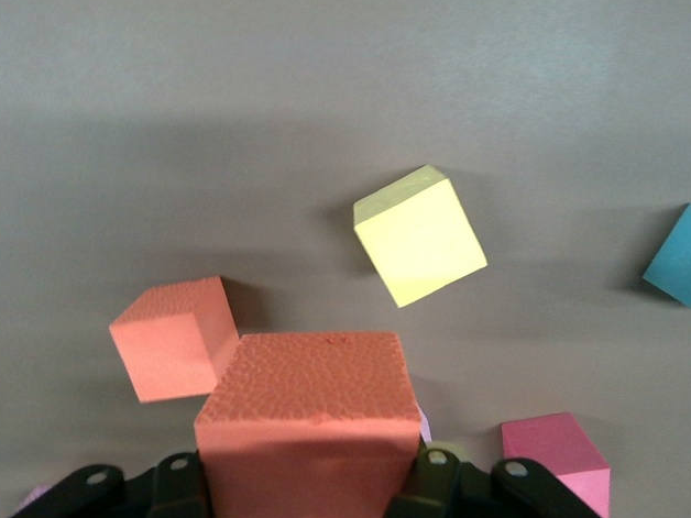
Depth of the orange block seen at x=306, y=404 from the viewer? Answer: 4.6 inches.
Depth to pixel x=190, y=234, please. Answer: 12.3 inches.
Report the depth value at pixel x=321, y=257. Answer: 12.5 inches.
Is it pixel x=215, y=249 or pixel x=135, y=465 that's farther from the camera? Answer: Pixel x=135, y=465.
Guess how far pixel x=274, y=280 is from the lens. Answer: 12.8 inches.
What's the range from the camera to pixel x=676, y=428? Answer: 14.4 inches.
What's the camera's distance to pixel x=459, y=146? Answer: 11.3 inches.
